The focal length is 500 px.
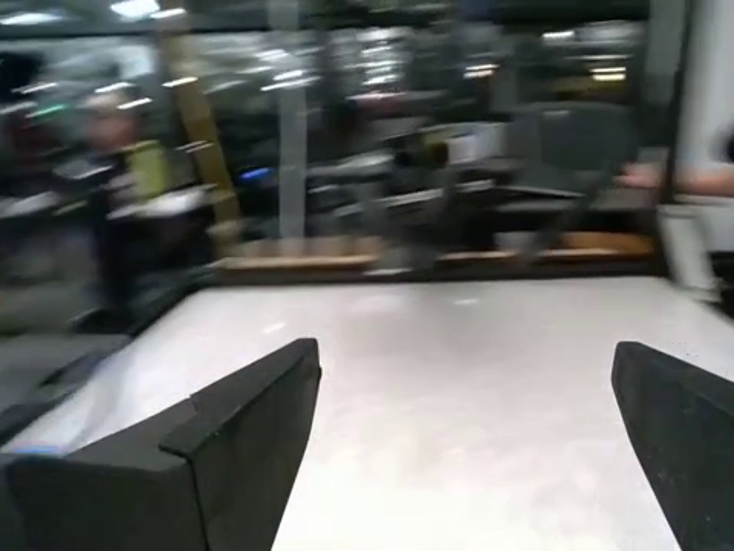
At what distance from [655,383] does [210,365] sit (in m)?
0.490

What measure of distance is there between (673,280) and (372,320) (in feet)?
1.357

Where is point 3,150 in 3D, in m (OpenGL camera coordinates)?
(-1.647, 0.568, -2.393)

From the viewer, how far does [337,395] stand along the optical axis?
0.445 metres

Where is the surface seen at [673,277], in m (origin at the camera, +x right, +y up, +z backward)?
(0.421, -0.003, -0.643)

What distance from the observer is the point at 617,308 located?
22.47 inches

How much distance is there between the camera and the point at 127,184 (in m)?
2.384

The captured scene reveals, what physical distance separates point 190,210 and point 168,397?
6.068ft

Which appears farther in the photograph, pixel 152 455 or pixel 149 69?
pixel 149 69

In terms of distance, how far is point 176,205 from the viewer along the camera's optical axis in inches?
85.89

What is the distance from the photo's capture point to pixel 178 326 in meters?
0.618

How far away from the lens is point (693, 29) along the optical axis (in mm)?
601

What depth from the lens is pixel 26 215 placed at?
2442 mm

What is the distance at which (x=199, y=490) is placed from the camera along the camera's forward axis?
0.204ft

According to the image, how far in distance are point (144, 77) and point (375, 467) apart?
8.377 feet

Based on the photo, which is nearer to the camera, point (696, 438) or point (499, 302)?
point (696, 438)

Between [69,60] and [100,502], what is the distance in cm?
285.1

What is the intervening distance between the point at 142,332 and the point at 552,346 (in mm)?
471

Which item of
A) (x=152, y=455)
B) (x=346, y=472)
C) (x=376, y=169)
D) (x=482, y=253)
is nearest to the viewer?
(x=152, y=455)

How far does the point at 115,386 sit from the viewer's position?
0.492m

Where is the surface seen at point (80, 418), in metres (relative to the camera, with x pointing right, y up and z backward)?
(-0.246, -0.123, -0.445)

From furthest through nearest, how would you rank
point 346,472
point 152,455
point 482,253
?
1. point 482,253
2. point 346,472
3. point 152,455

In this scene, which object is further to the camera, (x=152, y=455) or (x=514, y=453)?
(x=514, y=453)
